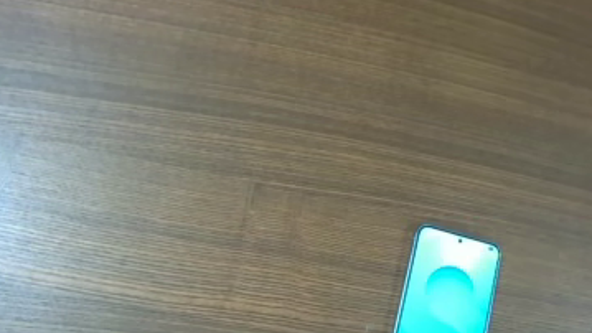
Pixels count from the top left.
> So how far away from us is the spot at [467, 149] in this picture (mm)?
Maybe 433 mm.
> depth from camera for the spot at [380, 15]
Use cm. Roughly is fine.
It's roughly 45 cm from the lens.
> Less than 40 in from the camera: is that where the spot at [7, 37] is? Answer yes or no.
yes
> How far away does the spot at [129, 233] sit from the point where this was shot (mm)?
The spot at [129, 233] sits about 390 mm away.
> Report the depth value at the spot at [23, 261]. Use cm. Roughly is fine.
Depth: 38 cm.
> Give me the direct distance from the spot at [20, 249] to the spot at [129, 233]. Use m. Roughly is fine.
About 0.07 m, straight-line.
